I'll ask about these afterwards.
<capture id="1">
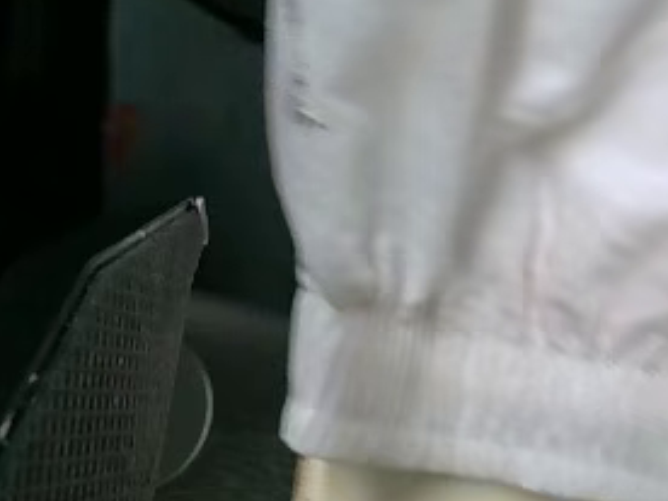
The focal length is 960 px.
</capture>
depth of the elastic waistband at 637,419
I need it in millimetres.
approx. 153 mm
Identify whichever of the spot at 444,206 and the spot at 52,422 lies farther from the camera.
the spot at 444,206
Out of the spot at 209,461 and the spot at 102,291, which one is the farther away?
the spot at 209,461
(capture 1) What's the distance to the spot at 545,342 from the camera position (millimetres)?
approx. 157 mm
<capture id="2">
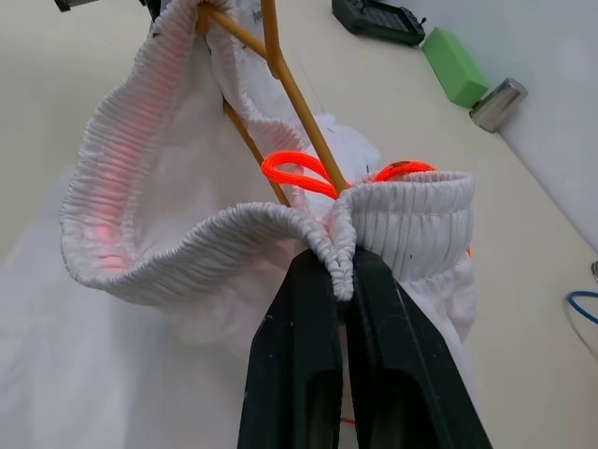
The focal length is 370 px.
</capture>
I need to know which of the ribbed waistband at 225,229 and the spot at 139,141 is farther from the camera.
the spot at 139,141
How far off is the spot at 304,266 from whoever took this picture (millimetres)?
approx. 76 mm
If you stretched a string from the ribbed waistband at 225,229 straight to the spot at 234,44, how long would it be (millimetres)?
approx. 99 mm
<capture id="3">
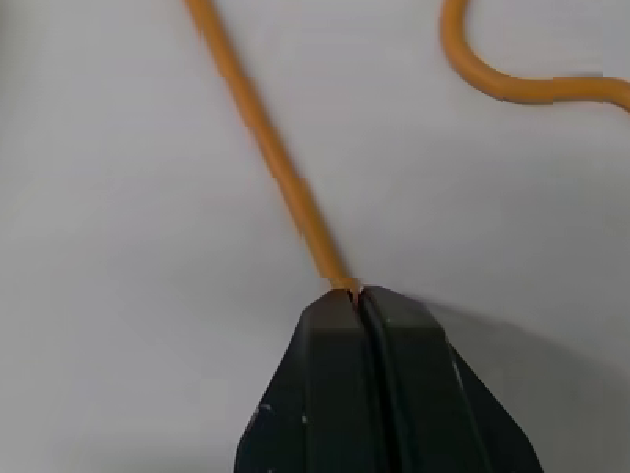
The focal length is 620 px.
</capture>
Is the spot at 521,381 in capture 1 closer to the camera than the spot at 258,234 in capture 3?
no
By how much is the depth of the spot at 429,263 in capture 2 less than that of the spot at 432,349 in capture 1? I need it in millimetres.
60 mm
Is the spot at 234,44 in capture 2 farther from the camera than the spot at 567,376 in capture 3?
yes
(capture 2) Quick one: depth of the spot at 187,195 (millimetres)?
approx. 172 mm
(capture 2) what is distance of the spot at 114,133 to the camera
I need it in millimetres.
approx. 147 mm
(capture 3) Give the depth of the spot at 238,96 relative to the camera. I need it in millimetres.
approx. 107 mm
